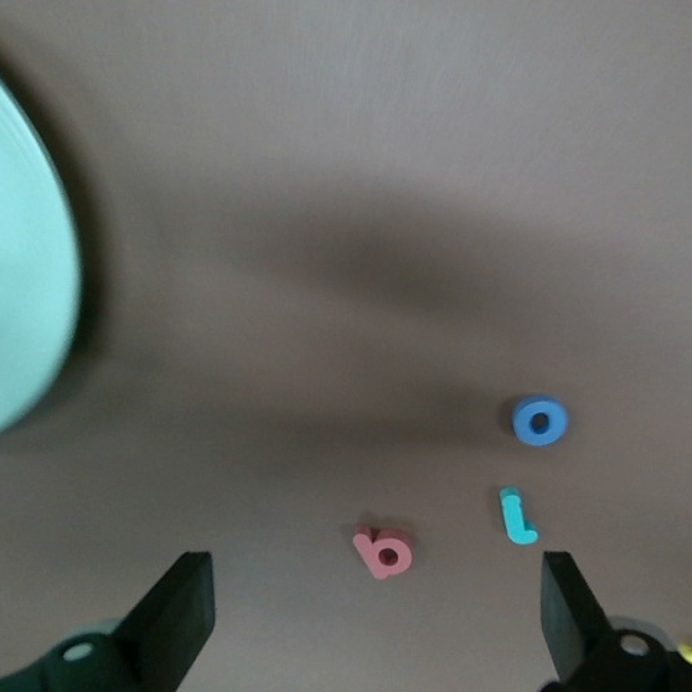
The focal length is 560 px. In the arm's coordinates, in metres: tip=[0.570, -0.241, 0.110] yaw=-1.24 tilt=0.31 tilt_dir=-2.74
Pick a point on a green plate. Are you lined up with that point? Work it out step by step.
Green plate: at (13, 255)
Where the gripper would land: (385, 391)
Offset right in the image ≈ -0.154 m
Offset up in the image ≈ 0.071 m
Image right, in the arm's axes = (cos(yaw), sin(yaw)) = (cos(-1.24), sin(-1.24)) = (0.325, -0.946)
Image up, in the arm's axes = (-sin(yaw), cos(yaw)) = (0.946, 0.325)
Move = offset right * image right + offset up * image up = -0.154 * (0.325, -0.946) + 0.071 * (0.946, 0.325) = (0.017, 0.169) m
Goal = tip + move = (0.570, -0.241) + (0.017, 0.169) = (0.587, -0.072) m
Length of the move = sqrt(0.017^2 + 0.169^2) = 0.170 m
Lined up (within 0.02 m)? 0.170 >= 0.02, so no
